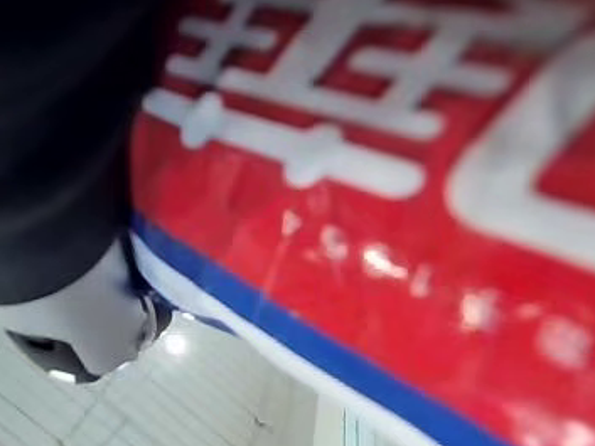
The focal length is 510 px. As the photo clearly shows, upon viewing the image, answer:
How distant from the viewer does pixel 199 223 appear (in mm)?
73

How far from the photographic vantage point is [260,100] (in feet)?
0.204

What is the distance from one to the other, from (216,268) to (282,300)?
0.041ft

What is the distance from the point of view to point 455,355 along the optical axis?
5.0 centimetres

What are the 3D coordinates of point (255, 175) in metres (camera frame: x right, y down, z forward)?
(-0.006, -0.006, 0.066)

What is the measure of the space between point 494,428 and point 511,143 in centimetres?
2.5

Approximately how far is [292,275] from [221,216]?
0.014 metres

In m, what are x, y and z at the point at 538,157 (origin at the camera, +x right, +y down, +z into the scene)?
(0.019, -0.005, 0.048)

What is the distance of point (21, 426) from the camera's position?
527 mm

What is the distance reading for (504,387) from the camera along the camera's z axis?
1.89 inches

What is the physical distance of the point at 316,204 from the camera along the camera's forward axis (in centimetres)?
6.2

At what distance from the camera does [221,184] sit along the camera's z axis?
6.9 cm

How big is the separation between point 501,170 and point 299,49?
2.5 cm

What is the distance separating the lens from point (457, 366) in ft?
0.164

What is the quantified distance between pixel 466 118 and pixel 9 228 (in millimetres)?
60

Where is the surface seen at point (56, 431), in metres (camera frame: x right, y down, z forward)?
(-0.276, 0.243, 0.541)

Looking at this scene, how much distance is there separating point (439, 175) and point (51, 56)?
0.136ft

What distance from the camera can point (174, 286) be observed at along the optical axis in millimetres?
79
